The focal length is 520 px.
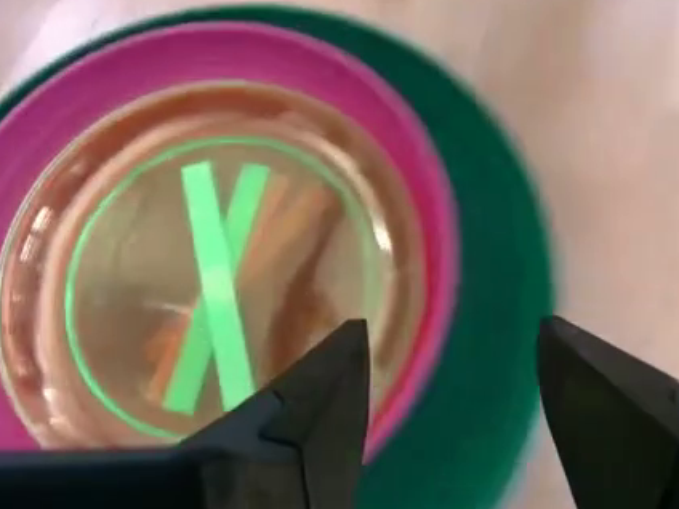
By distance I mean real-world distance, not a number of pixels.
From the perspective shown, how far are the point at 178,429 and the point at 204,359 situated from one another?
0.087 feet

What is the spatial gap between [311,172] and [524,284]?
0.097m

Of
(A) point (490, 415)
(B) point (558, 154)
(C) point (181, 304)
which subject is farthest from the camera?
(B) point (558, 154)

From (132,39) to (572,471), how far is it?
9.18 inches

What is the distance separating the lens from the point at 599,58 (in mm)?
257

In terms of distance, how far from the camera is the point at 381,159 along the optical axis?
0.202m

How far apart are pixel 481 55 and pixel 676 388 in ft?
0.774

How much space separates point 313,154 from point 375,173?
0.098 ft

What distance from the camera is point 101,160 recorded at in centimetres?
23.3

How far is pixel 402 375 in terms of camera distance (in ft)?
0.575

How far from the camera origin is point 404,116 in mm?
198

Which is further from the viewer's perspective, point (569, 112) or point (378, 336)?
point (569, 112)

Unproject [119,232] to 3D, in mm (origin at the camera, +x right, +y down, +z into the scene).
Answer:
(-90, -9, 228)

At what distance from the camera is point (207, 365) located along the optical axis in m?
0.202

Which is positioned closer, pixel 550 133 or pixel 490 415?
pixel 490 415

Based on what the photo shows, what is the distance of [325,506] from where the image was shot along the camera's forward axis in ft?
0.230

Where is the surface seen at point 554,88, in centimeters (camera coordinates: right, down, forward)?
(10.9, -8.4, 25.4)

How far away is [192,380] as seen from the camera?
200mm

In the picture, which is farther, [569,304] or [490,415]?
[569,304]

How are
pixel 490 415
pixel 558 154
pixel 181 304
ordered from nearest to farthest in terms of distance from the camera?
pixel 490 415
pixel 181 304
pixel 558 154

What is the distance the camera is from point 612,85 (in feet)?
0.823

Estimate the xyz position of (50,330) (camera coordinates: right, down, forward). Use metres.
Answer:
(-0.112, 0.030, 0.216)
